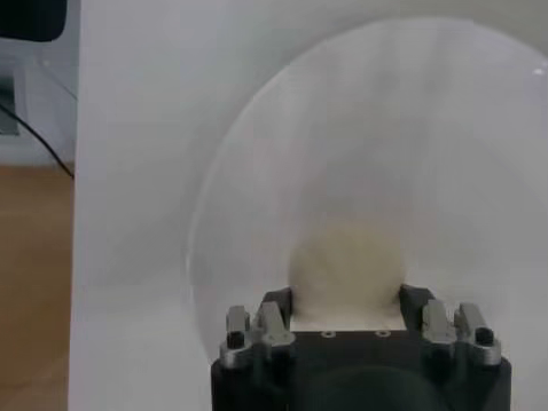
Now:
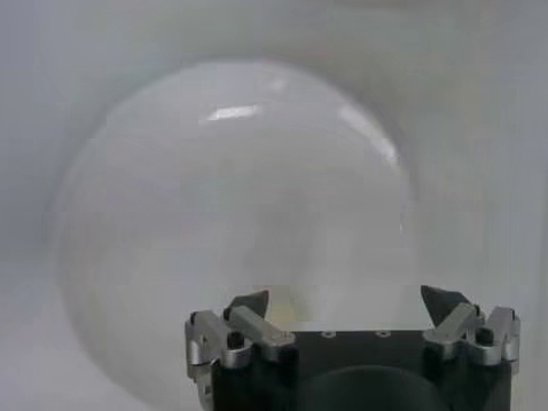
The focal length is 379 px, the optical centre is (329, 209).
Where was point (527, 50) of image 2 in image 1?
out of view
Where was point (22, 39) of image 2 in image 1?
[142, 19]
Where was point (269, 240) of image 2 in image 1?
[439, 259]
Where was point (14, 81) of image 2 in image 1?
[135, 73]
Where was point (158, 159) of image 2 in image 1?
[304, 160]
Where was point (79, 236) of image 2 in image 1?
[217, 262]
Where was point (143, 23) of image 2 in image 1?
out of view
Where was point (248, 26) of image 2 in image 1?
out of view
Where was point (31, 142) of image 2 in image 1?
[156, 147]
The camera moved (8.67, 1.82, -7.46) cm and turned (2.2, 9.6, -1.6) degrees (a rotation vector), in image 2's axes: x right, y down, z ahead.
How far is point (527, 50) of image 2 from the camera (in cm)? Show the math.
In image 1: out of view, so can't triangulate
Depth: about 44.8 cm
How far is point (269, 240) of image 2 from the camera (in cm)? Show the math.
In image 1: (439, 259)
Lens distortion: small
With the camera's turn undone = (439, 259) rotated by (-2.2, -9.6, 1.6) degrees = (372, 274)
Shift in x = 372 - 269 = 103 px
Pixels from centre = 372 - 329 = 43 px
Depth = (focal length * move right - pixels from centre * move ahead) / shift = (379 * 8.67 - 43 * (-7.46)) / 103 = (3285.93 - (-320.78)) / 103 = 3606.71 / 103 = 35.0 cm
